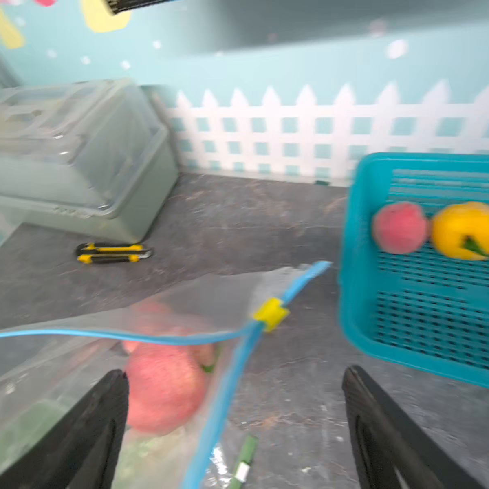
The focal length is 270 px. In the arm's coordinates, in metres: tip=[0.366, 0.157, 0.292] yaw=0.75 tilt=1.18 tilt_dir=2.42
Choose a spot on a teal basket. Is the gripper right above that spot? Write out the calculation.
Teal basket: at (488, 324)
Spot straight below the gripper: (290, 460)
Error right in the picture ~ 0.253 m
Error up in the picture ~ 0.121 m
Picture right, in the arm's axes = (cos(yaw), sin(yaw)) = (cos(0.75), sin(0.75)) = (0.732, 0.682)
Picture up, in the arm's axes = (-sin(yaw), cos(yaw)) = (-0.682, 0.732)
Move = error right * picture right + error up * picture up = 0.253 * (0.732, 0.682) + 0.121 * (-0.682, 0.732) = (0.103, 0.261) m
Target = tip + move = (0.366, 0.157) + (0.103, 0.261) = (0.469, 0.418) m
Distance to move = sqrt(0.103**2 + 0.261**2) = 0.281 m
Lined up (within 0.02 m)? 0.281 >= 0.02, so no
